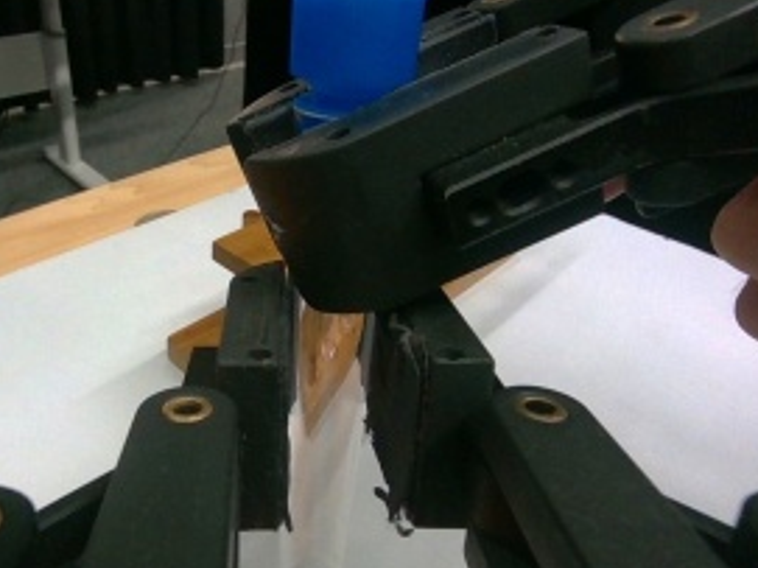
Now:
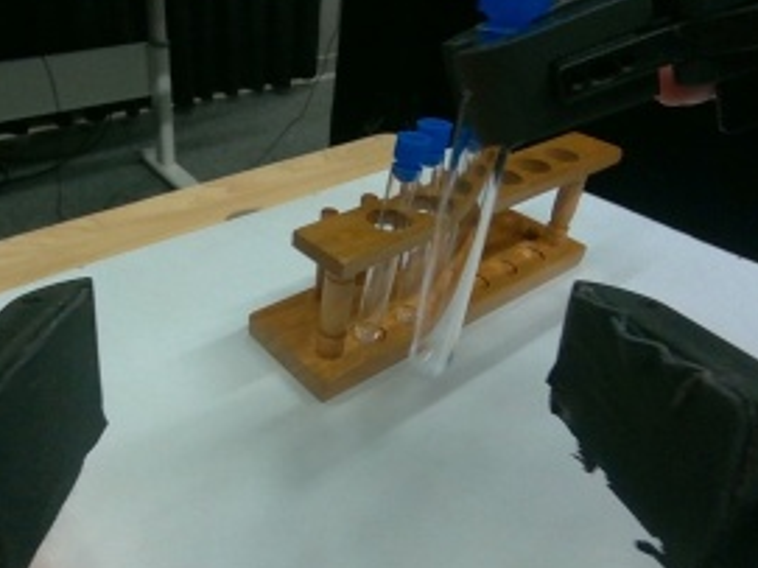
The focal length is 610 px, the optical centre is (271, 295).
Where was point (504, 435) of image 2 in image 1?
hidden
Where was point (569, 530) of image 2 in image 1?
hidden
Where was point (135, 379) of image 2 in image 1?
[33, 428]
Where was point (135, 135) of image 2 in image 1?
[36, 132]
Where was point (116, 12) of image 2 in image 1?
[4, 0]
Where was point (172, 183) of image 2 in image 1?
[79, 182]
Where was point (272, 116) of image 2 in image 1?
[181, 107]
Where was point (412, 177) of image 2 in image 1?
hidden
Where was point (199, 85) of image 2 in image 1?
[102, 77]
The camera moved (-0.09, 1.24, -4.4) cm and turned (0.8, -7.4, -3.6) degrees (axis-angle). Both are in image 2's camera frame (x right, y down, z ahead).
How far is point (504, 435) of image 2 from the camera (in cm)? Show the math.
Match in image 1: hidden, so can't triangulate
Depth by eye ≈ 30.0 cm
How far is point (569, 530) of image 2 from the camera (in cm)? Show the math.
Match in image 1: hidden, so can't triangulate
Depth by eye ≈ 25.8 cm
